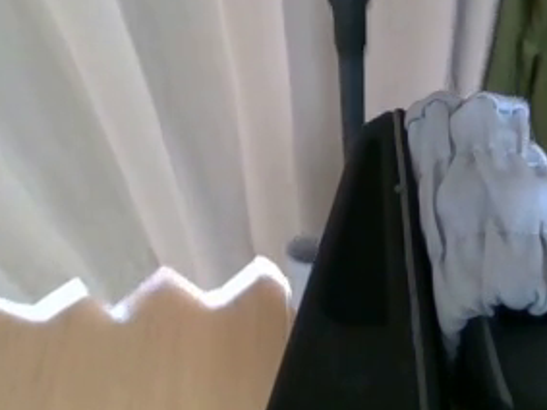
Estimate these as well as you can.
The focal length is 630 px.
1. Give the depth of point (269, 109) relative to the camera. Round it. Spell it out.
Eighty-seven centimetres.
2. Is point (107, 339) more distant from the camera than 170 centimetres? Yes or no?
No.
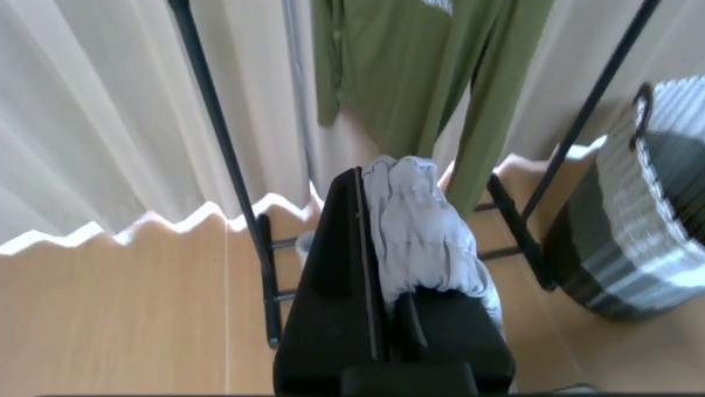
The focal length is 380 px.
3. Give the depth of point (310, 169) relative to the camera. Round it. Spell it out.
One hundred seven centimetres.
4. Is point (25, 219) more distant from the camera than 80 centimetres? Yes or no?
Yes.
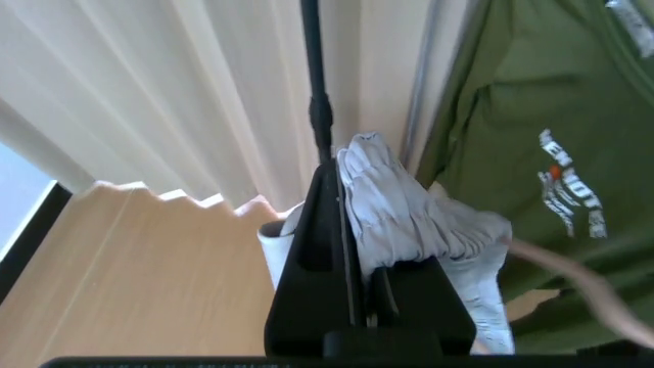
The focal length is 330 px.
5. Give the depth of point (227, 151) relative to the camera. Round it. Spell it out.
One hundred five centimetres.
6. Is point (56, 29) more distant from the camera than 30 centimetres? Yes or no?
Yes.
